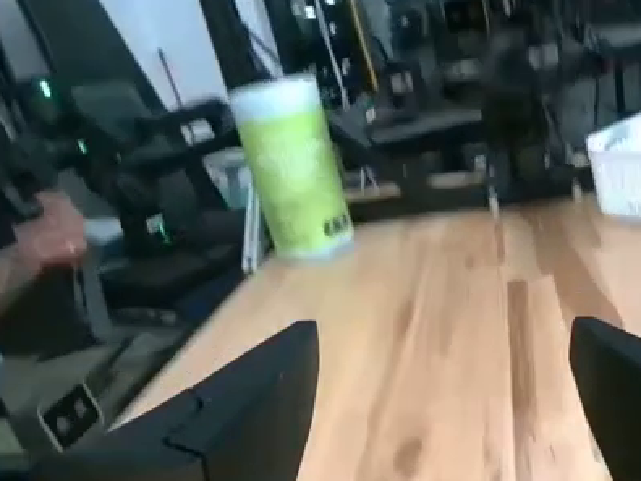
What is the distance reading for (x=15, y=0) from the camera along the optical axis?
270.9 centimetres

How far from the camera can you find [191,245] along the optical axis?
0.87m

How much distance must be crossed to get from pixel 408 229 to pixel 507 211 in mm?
132

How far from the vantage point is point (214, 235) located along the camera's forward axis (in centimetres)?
86.1

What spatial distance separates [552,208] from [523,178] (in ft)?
0.19

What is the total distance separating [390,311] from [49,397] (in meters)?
0.28

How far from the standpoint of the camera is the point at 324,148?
651 mm

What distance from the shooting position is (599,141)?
1.806 ft

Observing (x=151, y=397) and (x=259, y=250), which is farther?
(x=259, y=250)

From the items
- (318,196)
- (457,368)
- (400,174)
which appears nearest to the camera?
(457,368)

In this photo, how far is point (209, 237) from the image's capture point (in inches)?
33.95

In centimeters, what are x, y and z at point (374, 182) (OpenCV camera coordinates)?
(9.1, -9.5, 85.5)

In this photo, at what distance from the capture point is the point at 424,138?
1.02 metres

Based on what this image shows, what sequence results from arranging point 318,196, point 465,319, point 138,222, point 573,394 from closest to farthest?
point 573,394 → point 465,319 → point 318,196 → point 138,222

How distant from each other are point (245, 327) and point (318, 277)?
0.11 meters

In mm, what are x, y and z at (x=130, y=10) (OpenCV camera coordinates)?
(-1154, -1421, 3463)

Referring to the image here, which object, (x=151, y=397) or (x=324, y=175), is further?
(x=324, y=175)

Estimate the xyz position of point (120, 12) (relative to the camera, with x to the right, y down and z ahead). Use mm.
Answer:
(-1203, -1399, 3442)

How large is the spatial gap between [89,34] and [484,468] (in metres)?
3.23

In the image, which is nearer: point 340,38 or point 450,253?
point 450,253

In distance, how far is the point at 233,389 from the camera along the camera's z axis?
7.5 centimetres

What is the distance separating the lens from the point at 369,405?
379 mm

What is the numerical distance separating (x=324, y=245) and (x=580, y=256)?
30.8 centimetres
